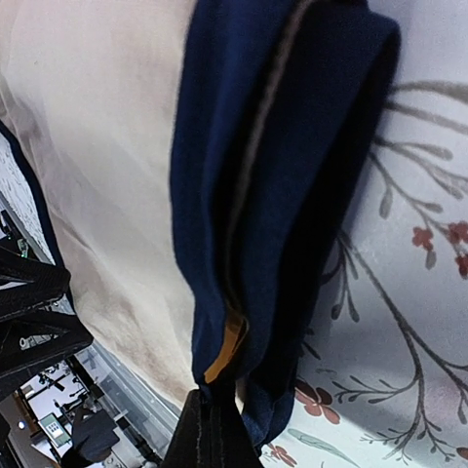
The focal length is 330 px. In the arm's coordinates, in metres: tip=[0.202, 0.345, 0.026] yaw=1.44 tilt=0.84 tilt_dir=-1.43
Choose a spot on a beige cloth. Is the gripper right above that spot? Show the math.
Beige cloth: pixel (69, 109)
Going straight down, the gripper lands at: (250, 366)
Gap right in the image ~ -0.070 m
Gap up in the image ~ 0.072 m
Image right, in the arm's axes = (cos(yaw), sin(yaw)) = (cos(1.44), sin(1.44)) = (0.130, 0.991)
Image up, in the arm's axes = (-sin(yaw), cos(yaw)) = (-0.991, 0.130)
Move = gap right * image right + gap up * image up = -0.070 * (0.130, 0.991) + 0.072 * (-0.991, 0.130) = (-0.080, -0.060) m
Target = tip + move = (0.202, 0.345) + (-0.080, -0.060) = (0.122, 0.285) m
Distance to move = sqrt((-0.080)**2 + (-0.060)**2) = 0.100 m
Lined up (within 0.02 m)? 0.100 >= 0.02, so no
